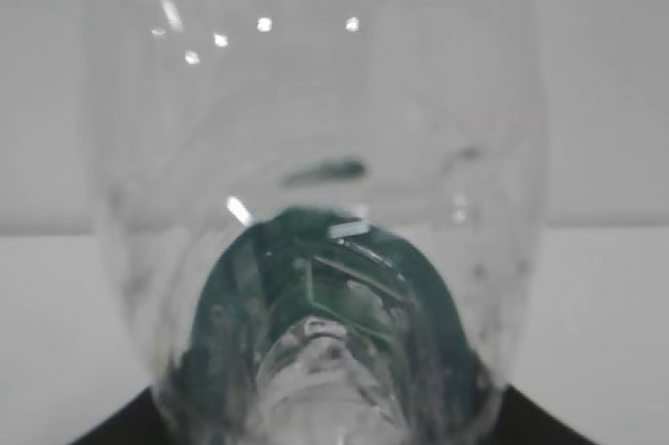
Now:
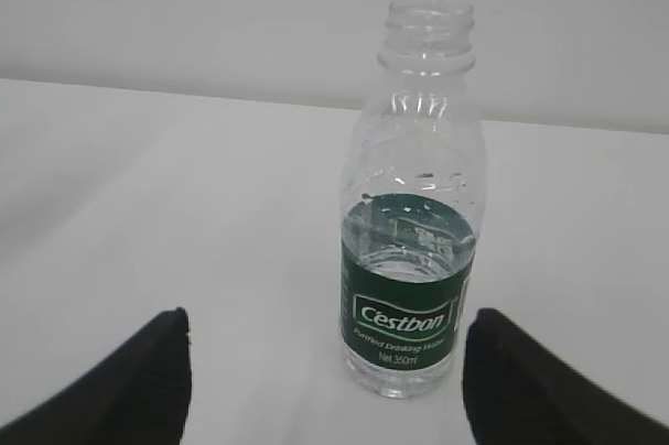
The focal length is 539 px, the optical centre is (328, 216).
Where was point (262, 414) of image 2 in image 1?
out of view
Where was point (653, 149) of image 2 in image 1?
[613, 248]
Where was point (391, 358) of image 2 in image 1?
out of view
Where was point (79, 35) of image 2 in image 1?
[63, 195]
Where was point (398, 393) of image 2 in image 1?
out of view
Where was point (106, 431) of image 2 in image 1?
on the gripper
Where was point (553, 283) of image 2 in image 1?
hidden
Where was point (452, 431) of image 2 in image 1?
out of view
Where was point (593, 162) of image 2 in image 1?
[558, 269]
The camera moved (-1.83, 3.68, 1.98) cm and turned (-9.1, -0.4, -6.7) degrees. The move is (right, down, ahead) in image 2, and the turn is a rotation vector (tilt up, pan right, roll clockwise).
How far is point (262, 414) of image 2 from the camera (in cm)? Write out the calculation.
Match in image 1: out of view, so can't triangulate
Depth by eye ≈ 24.6 cm
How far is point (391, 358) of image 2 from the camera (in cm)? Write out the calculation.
Match in image 1: out of view, so can't triangulate
Depth by eye ≈ 22.9 cm
